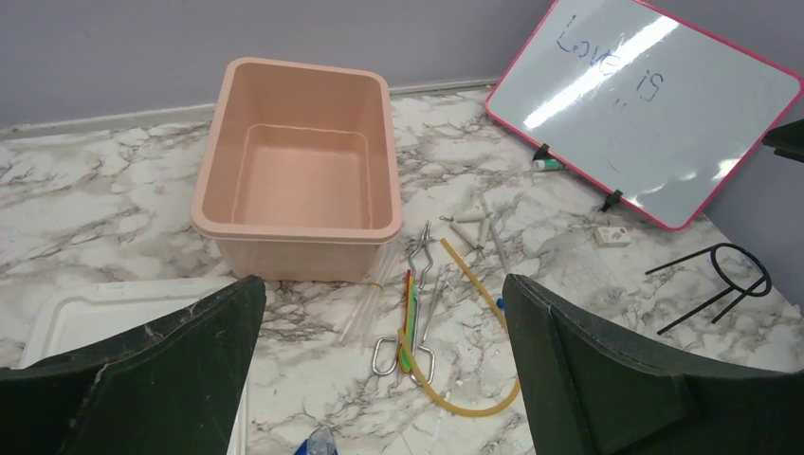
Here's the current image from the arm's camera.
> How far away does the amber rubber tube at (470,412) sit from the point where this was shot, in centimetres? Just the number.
48.2
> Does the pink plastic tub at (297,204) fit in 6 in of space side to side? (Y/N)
N
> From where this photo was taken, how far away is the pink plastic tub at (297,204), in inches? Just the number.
23.8
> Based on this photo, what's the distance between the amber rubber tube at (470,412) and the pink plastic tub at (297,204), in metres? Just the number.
0.368
